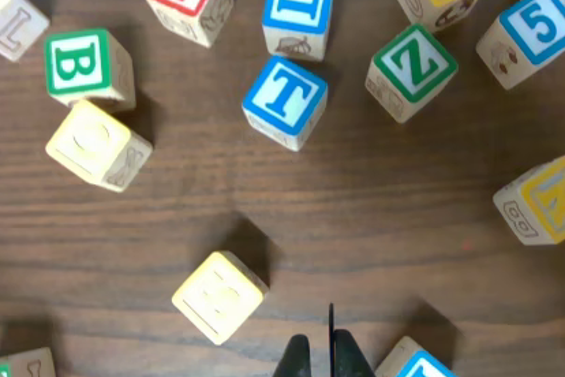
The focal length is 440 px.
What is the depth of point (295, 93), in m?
0.202
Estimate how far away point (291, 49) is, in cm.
22.6
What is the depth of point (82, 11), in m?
0.239
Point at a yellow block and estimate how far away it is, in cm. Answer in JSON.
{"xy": [219, 298], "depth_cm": 19.3}
